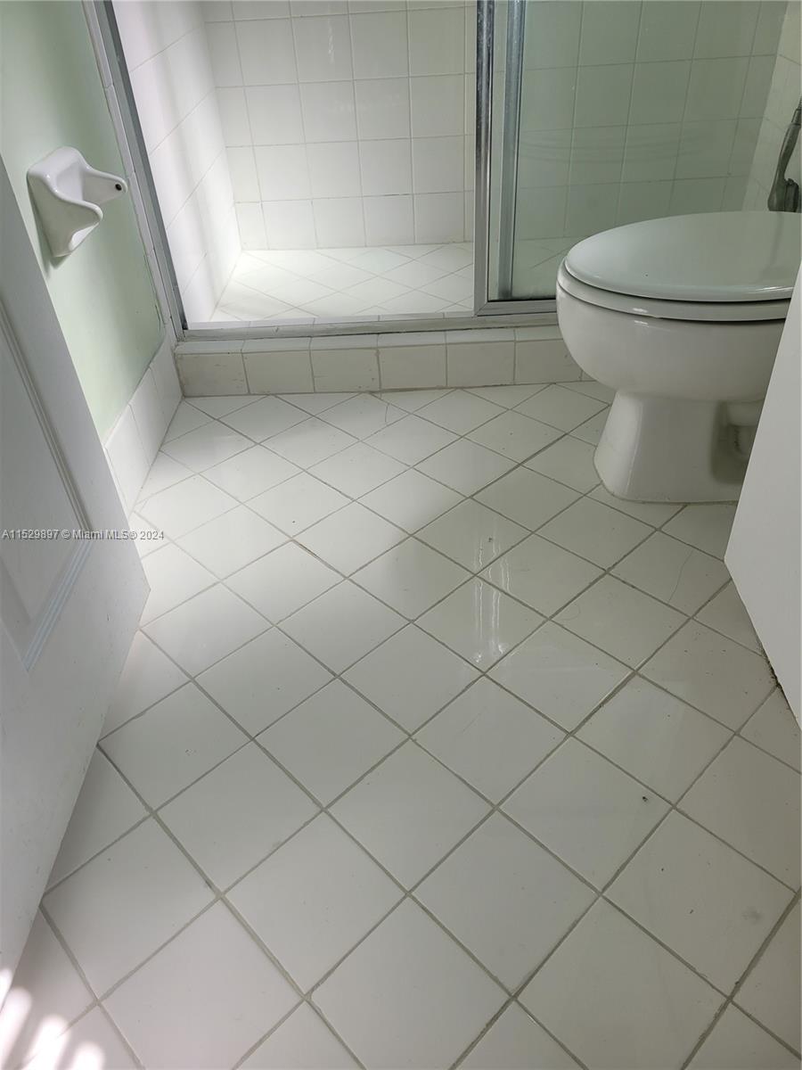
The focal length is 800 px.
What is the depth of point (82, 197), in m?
1.22
